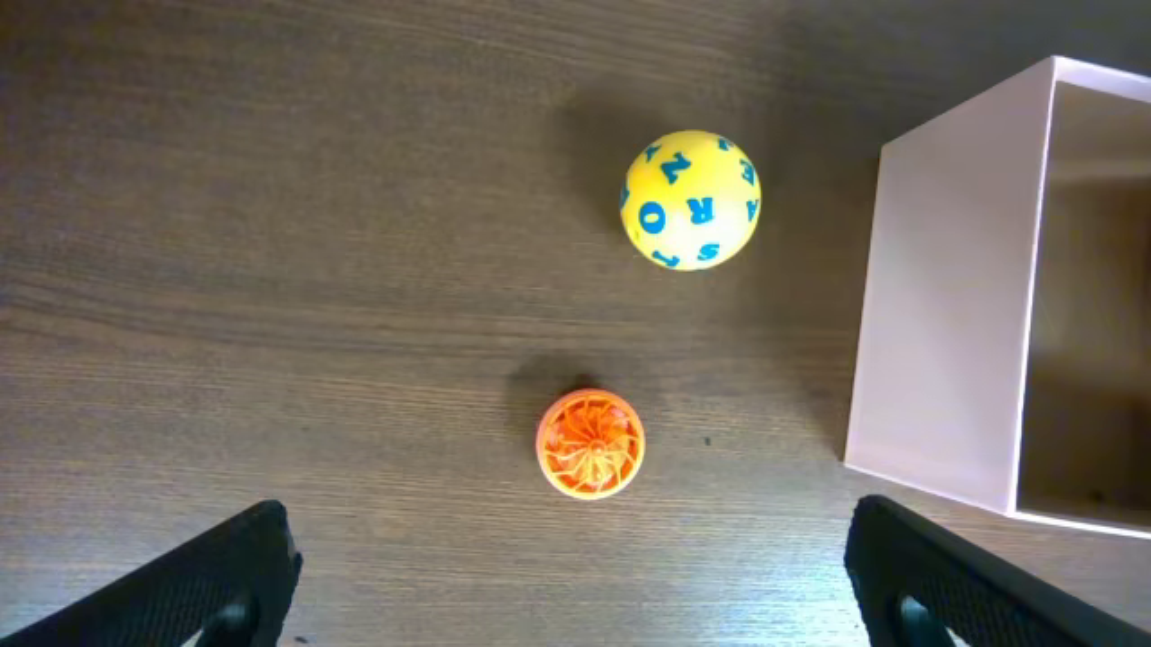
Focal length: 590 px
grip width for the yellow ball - 2.5 inches.
